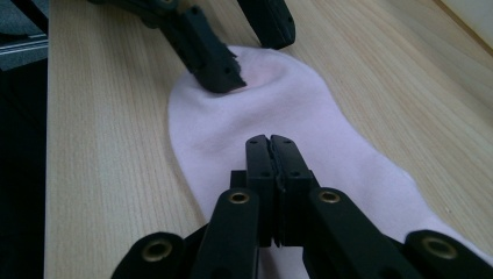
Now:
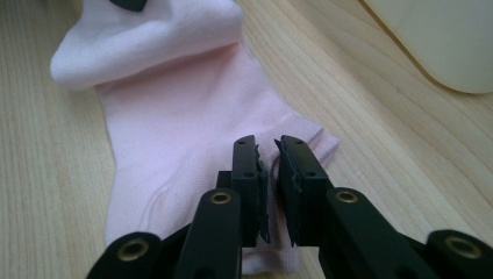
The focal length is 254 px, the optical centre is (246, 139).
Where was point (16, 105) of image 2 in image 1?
[143, 127]
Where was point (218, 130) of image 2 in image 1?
[375, 184]
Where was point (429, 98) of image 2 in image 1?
out of view
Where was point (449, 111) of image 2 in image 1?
out of view
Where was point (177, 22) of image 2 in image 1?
moved
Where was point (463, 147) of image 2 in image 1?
out of view
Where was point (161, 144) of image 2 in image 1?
hidden
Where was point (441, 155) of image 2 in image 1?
out of view
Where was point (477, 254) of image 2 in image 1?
on the gripper
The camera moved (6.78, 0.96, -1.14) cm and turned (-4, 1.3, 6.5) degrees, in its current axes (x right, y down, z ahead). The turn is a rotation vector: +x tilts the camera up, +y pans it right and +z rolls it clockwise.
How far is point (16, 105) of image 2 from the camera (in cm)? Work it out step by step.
In image 1: (143, 127)
Lens distortion: small
Corrected for the turn = (143, 127) rotated by (4, -1.3, -6.5) degrees = (134, 121)
Disparity in x = 134 - 16 = 118 px
Pixels from centre = 134 - 246 = -112 px
Depth = (focal length × move right - pixels from centre × move ahead) / disparity = (254 × 6.78 - (-112) × (-1.14)) / 118 = (1722.12 - 127.68) / 118 = 1594.44 / 118 = 13.5 cm
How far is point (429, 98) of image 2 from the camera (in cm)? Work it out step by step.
In image 1: out of view, so can't triangulate
Depth ≈ 13.9 cm
